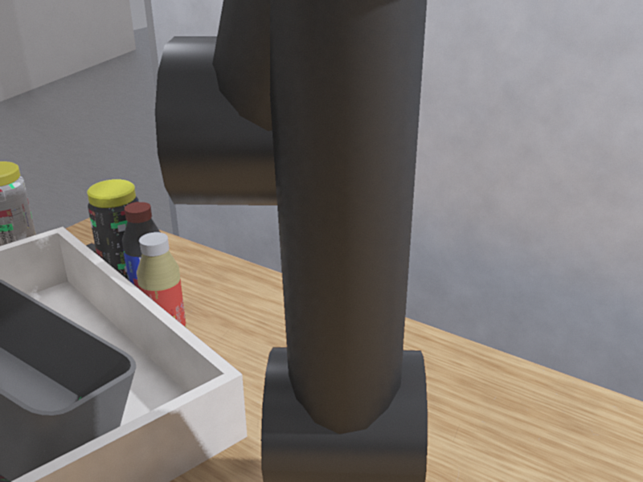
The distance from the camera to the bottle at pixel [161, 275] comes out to 76 centimetres.
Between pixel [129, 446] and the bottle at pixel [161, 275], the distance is 22 centimetres.
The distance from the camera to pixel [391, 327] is 42 centimetres.
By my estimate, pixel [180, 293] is 79 centimetres from the camera.
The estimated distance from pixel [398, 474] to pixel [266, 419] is 9 centimetres.
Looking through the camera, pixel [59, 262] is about 91 centimetres away.
